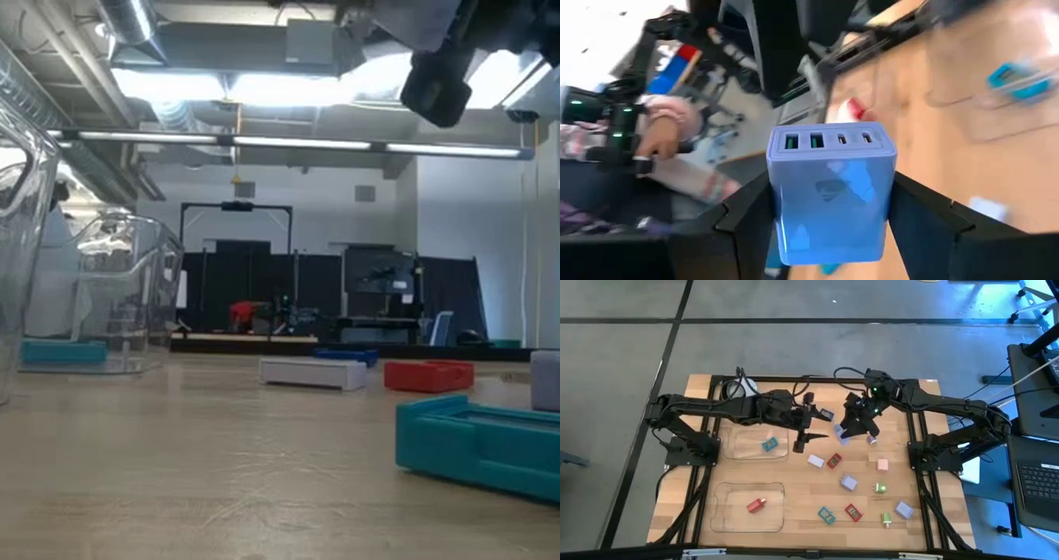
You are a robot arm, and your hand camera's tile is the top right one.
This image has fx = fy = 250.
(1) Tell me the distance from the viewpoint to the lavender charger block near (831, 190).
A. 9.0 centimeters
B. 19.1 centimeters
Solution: A
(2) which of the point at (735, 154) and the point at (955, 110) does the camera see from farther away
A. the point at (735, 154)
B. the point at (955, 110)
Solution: A
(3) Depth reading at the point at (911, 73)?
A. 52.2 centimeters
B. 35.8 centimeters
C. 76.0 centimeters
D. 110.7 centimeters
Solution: A
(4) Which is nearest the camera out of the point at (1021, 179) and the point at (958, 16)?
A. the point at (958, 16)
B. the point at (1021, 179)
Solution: B
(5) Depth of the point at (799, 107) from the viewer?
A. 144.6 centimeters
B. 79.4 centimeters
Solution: B
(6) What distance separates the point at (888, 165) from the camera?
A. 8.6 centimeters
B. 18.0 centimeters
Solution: A
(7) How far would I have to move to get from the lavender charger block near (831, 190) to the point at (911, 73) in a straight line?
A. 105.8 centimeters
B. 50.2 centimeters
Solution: B
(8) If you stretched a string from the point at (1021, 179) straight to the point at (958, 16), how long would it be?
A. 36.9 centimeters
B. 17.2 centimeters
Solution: A
